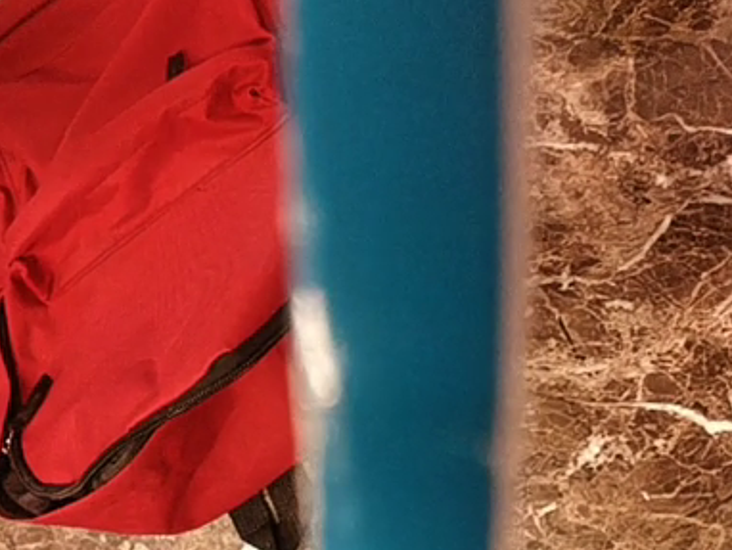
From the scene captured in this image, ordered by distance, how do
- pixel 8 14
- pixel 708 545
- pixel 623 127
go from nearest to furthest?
1. pixel 708 545
2. pixel 623 127
3. pixel 8 14

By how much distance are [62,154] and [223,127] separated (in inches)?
4.50

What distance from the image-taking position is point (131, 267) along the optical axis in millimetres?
396

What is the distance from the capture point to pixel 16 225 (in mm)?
391

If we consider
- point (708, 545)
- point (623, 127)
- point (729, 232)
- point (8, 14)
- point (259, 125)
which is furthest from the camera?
point (8, 14)

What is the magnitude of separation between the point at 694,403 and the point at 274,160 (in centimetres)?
26.1

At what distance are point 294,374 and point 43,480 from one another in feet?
0.530

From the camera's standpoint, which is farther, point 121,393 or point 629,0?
point 629,0

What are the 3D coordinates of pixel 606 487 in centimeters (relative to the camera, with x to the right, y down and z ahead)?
(12.3, 10.8, 30.9)

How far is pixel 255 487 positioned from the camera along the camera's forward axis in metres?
0.339

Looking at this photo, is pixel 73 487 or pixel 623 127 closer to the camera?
pixel 73 487

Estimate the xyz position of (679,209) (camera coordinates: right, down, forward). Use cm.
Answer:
(16.6, -3.7, 32.2)

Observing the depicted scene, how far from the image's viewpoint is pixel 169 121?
0.365 metres

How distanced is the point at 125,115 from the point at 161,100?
2.6 centimetres

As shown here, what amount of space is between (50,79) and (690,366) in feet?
1.513

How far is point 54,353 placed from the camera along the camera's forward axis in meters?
0.409

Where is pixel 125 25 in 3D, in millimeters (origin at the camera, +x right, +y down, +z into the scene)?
(-172, -179, 427)

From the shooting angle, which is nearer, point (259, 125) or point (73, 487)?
point (73, 487)

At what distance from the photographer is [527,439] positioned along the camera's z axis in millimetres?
327

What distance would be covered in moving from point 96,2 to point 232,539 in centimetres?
39.2

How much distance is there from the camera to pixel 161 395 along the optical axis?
0.859ft

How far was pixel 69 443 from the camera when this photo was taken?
1.038 ft

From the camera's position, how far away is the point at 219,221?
0.367 m
